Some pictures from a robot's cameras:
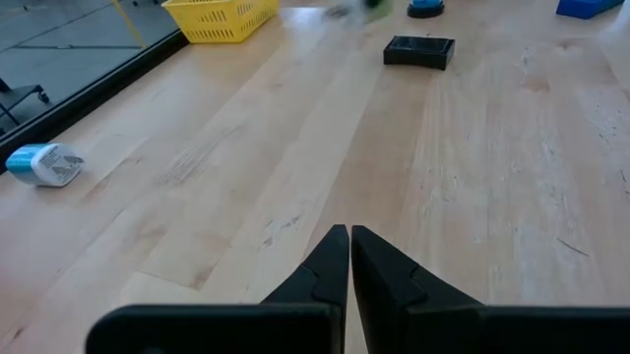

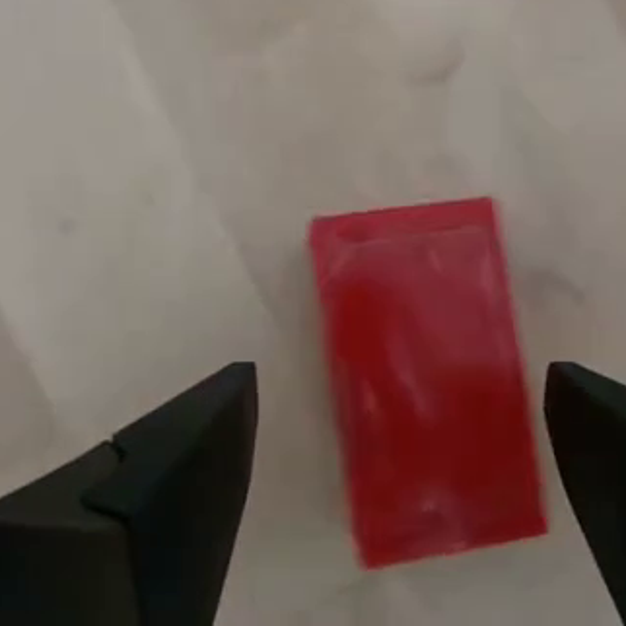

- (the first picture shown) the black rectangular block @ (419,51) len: 63 millimetres
